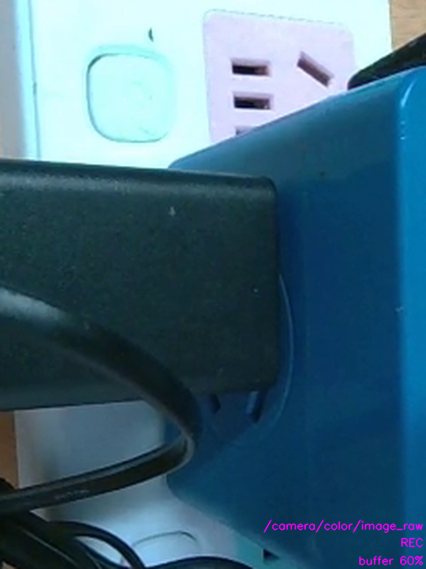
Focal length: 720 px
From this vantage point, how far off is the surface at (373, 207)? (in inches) Its depth is about 2.9 inches.
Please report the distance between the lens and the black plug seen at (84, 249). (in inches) The depth is 2.8 inches.
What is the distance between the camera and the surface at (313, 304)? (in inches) Somewhere near 3.2 inches.
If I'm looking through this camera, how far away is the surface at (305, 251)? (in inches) Maybe 3.2 inches.
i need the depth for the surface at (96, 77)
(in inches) The surface at (96, 77) sits about 4.8 inches away.
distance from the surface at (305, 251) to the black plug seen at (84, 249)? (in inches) About 1.0 inches, straight-line.
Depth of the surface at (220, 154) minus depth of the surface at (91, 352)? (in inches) 1.3 inches farther.
